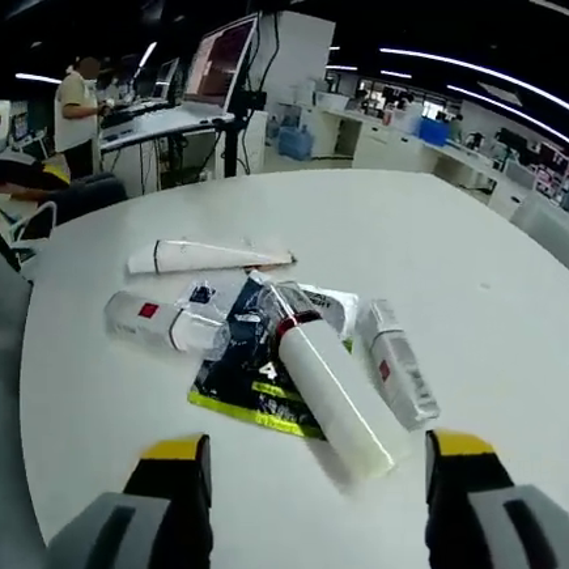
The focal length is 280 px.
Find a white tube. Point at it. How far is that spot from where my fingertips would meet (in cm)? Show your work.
Where the fingertips would meet: pixel (340, 425), depth: about 12.8 cm
White tube: pixel (362, 431), depth: about 15.5 cm
Ahead = object depth - fingertip depth = 15.5 - 12.8 = 2.7 cm
Right of the fingertips: about 1.6 cm
Down from the fingertips: about 1.6 cm
Distance = sqrt(ahead^2 + right^2 + down^2) = sqrt(2.7^2 + 1.6^2 + 1.6^2) = 3.5 cm
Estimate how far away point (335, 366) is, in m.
0.181
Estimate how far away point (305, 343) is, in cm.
19.0
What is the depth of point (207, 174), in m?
1.696
